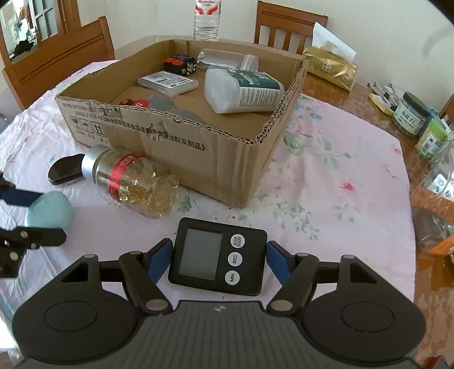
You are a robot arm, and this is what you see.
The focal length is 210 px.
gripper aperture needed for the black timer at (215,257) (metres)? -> approximately 0.060 m
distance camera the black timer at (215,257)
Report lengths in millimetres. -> approximately 133 mm
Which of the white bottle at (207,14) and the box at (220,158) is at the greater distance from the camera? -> the white bottle
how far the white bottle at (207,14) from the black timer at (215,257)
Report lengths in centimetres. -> approximately 51.5 cm
